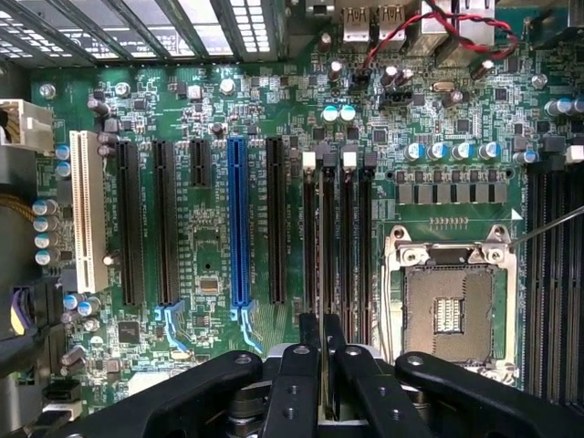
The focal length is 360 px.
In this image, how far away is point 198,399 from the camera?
88 millimetres

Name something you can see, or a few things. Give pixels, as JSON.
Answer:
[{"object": "ram", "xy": [323, 364]}]

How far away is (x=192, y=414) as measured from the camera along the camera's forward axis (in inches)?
3.44

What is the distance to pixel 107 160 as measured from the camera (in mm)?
199

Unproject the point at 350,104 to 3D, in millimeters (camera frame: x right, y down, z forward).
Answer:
(33, -65, 197)

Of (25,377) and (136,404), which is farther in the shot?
(25,377)

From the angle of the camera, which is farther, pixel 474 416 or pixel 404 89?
pixel 404 89

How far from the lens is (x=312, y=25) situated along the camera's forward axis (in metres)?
0.187

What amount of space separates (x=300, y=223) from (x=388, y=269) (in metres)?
0.055

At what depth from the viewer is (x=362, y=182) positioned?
19.3cm

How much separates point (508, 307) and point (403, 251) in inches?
2.73

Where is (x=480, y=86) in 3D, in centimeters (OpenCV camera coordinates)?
(10.4, -7.5, 19.6)

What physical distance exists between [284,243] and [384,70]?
10.6cm

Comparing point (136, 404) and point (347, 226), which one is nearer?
point (136, 404)

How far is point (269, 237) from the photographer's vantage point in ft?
0.648

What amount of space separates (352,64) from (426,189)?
0.260 feet

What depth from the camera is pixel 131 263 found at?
0.198 m

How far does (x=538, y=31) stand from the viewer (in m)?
0.188
